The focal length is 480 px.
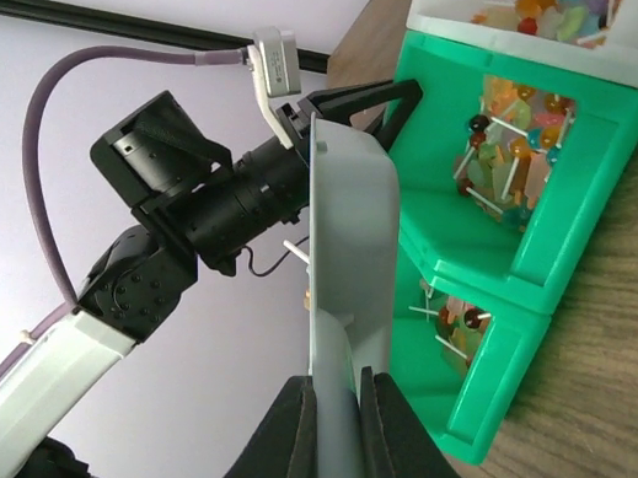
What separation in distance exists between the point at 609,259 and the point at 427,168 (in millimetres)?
167

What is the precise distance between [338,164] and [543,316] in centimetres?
18.8

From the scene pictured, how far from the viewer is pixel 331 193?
0.12 m

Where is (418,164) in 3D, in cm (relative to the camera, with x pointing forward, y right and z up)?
(38.7, 8.1, 6.1)

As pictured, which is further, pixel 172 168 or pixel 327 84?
pixel 327 84

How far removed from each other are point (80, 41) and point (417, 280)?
739mm

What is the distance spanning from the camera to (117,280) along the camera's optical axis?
33.8cm

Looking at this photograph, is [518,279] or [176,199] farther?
[176,199]

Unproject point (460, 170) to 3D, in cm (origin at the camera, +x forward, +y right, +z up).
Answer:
(38.5, 11.5, 5.6)

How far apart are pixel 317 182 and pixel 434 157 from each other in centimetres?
29.1

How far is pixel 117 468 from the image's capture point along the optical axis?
2.614ft

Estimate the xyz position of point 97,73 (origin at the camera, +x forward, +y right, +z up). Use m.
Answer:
(0.824, -0.381, 0.286)

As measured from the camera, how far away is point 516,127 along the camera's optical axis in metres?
0.32

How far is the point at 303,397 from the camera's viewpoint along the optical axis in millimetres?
80

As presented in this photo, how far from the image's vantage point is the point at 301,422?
0.07 meters

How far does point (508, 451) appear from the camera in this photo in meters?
0.32

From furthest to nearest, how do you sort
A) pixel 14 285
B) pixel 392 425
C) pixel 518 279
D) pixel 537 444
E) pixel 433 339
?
pixel 14 285 > pixel 433 339 > pixel 537 444 > pixel 518 279 > pixel 392 425

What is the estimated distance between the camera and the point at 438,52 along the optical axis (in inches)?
11.66

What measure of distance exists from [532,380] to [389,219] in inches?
9.30

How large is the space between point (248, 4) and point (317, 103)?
49.7cm

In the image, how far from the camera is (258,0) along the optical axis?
0.75 meters

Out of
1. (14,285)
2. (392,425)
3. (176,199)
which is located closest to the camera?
(392,425)

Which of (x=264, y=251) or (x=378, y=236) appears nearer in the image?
(x=378, y=236)
